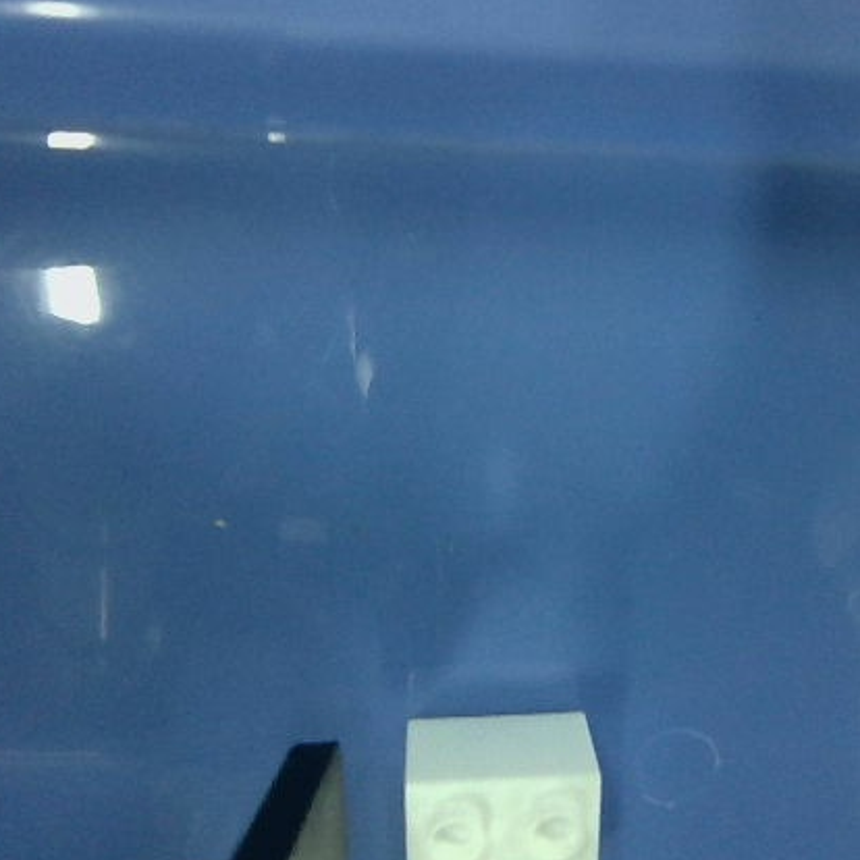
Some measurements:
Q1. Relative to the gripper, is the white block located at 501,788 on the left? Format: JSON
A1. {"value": true}

